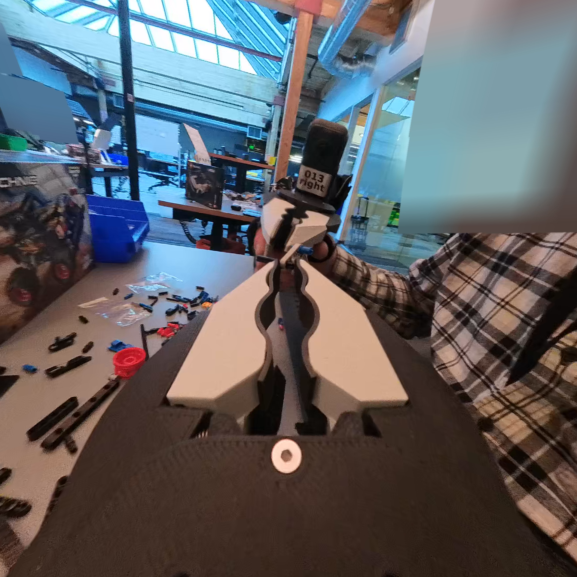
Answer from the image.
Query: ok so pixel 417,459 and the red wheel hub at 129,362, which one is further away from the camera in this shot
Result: The red wheel hub at 129,362
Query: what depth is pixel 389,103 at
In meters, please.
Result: 3.698 meters
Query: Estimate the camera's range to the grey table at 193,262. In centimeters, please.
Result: 60.4 centimeters
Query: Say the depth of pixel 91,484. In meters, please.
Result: 0.049 meters
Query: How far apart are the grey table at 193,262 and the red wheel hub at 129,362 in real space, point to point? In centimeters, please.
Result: 37.0 centimeters
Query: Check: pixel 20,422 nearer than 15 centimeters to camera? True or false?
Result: False
